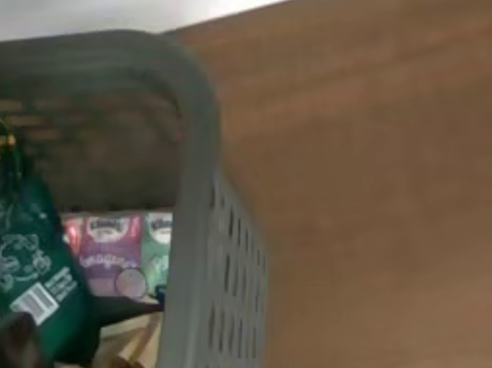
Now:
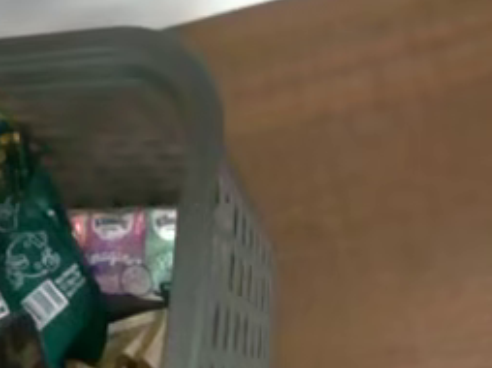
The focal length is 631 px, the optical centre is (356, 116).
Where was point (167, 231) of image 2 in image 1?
[162, 234]
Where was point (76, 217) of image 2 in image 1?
[70, 221]
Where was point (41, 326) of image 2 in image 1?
[37, 327]
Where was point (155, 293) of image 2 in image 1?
[150, 296]
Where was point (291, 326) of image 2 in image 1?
[286, 328]
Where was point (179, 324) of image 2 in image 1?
[174, 327]
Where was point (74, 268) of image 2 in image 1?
[65, 271]
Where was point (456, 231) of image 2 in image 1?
[449, 233]
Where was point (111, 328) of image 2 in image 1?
[104, 331]
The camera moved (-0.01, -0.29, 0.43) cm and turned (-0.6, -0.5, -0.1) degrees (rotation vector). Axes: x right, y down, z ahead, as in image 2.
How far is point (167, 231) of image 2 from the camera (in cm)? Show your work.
Match in image 1: (162, 234)
Lens distortion: small
With the camera's turn undone = (162, 234) rotated by (0.6, 0.5, 0.1) degrees = (168, 227)
Disparity in y = 227 - 231 = -4 px, too small to triangulate
Estimated depth ≈ 49.6 cm
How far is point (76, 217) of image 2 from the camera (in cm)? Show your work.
Match in image 1: (70, 221)
Lens distortion: small
With the camera's turn undone = (70, 221) rotated by (0.6, 0.5, 0.1) degrees = (77, 213)
Disparity in y = 213 - 217 = -4 px, too small to triangulate
Estimated depth ≈ 51.0 cm
